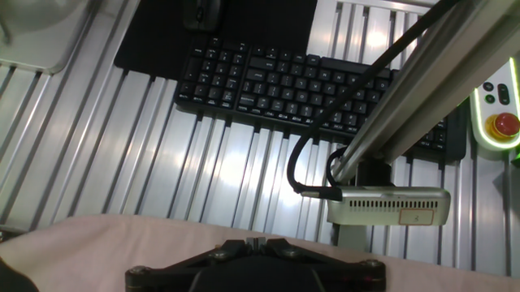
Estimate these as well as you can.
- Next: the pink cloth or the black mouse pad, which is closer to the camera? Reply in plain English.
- Of the pink cloth and the black mouse pad, the one in front from the camera's view is the pink cloth.
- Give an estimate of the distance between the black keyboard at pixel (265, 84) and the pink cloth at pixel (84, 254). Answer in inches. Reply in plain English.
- The Euclidean distance from the black keyboard at pixel (265, 84) to the pink cloth at pixel (84, 254) measures 11.8 inches.
